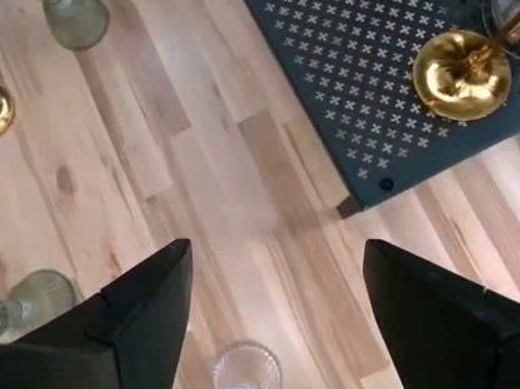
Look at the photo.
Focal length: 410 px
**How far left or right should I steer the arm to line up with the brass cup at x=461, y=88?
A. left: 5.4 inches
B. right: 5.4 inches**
B

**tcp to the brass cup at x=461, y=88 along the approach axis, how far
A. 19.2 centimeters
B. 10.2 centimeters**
A

